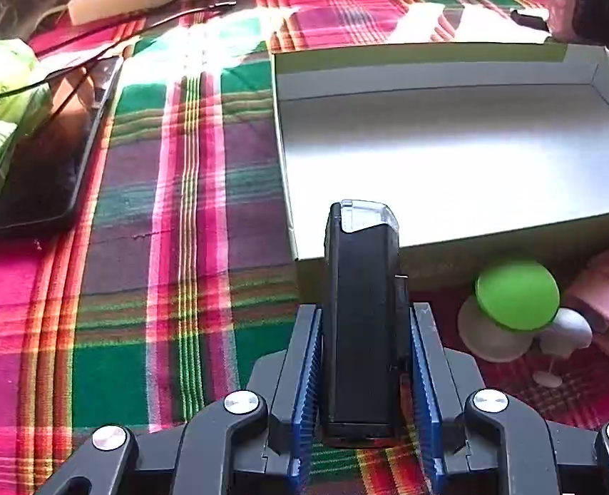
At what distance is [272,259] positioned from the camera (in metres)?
0.194

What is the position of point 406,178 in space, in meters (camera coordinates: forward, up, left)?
(0.215, 0.035, -0.051)

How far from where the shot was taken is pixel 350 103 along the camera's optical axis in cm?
25.3

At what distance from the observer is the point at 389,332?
10.2cm

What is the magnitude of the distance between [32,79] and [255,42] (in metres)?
0.178

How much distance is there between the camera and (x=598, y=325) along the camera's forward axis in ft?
0.489

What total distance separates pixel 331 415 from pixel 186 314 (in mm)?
104

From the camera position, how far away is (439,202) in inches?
8.08

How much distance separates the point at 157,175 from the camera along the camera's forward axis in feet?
0.762

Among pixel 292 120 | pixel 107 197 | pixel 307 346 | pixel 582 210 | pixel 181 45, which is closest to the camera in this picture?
pixel 307 346

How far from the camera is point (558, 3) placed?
0.908ft

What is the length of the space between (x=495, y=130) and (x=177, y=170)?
0.605 ft

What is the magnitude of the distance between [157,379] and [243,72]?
0.211 metres

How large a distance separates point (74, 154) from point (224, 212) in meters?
0.110

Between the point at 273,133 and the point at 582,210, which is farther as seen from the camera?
the point at 273,133

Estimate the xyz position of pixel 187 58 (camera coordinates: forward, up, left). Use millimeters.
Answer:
(303, 139, 92)

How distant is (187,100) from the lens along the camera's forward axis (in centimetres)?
26.8

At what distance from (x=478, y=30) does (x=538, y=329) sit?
0.929 feet

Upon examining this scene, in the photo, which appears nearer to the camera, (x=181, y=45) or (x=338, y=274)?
(x=338, y=274)

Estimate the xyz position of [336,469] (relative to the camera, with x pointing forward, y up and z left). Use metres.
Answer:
(0.141, -0.078, -0.009)

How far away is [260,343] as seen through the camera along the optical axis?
0.563 feet

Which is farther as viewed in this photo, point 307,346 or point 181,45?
point 181,45

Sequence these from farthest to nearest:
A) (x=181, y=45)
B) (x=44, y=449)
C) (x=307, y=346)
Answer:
(x=181, y=45), (x=44, y=449), (x=307, y=346)
